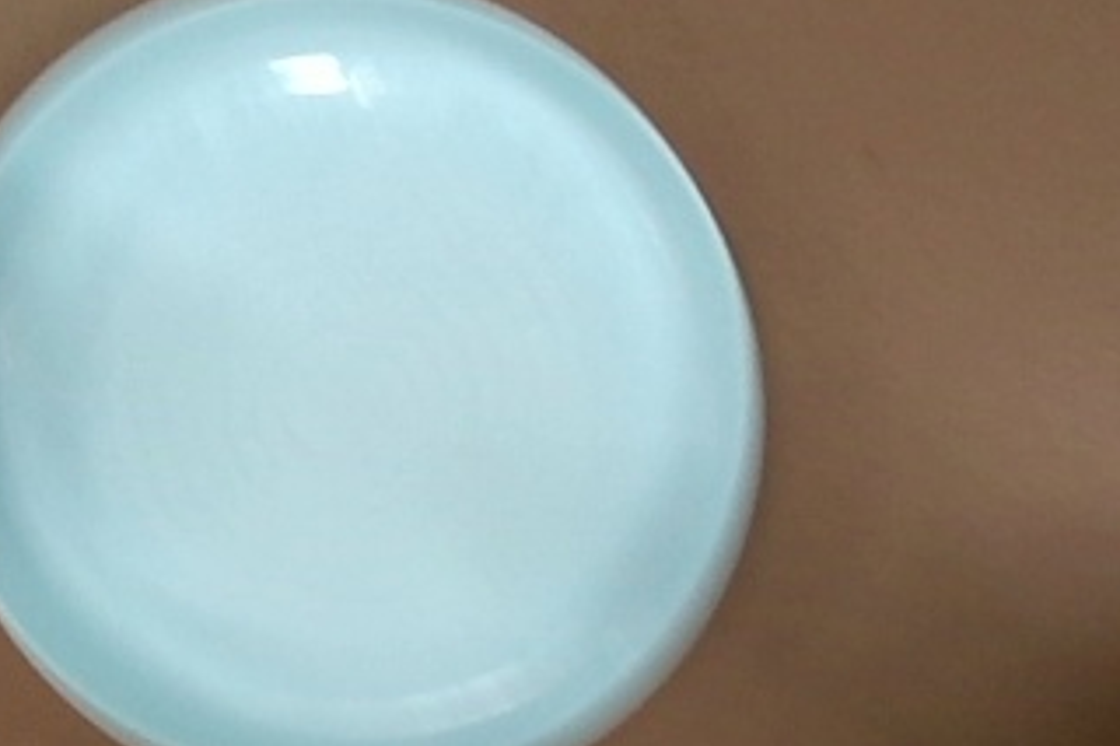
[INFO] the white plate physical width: 19.5 cm
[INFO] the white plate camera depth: 32.0 cm
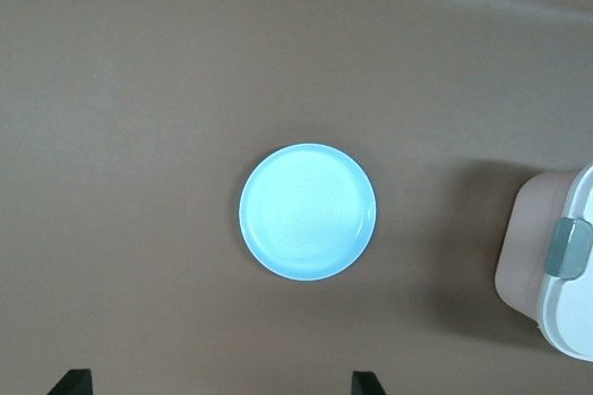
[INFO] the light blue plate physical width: 18.8 cm
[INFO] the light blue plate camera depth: 61.0 cm
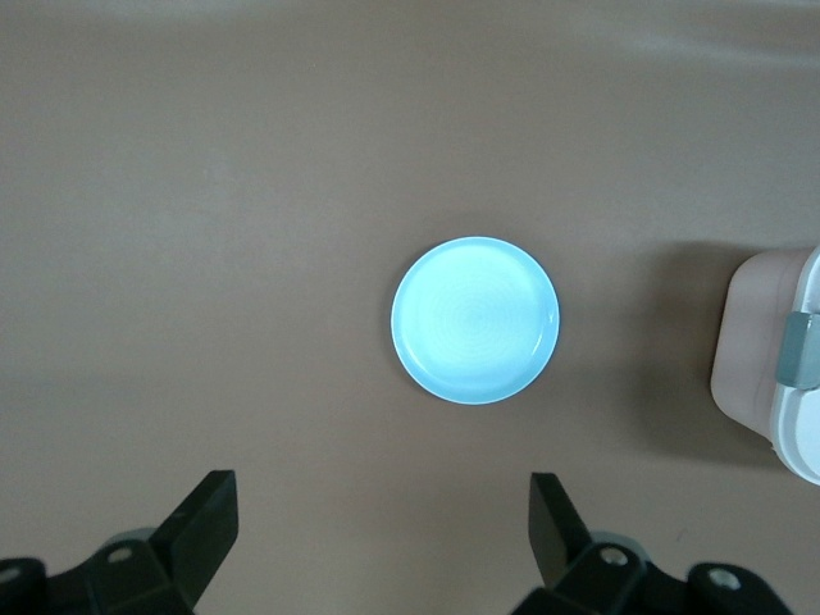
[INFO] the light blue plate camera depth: 56.3 cm
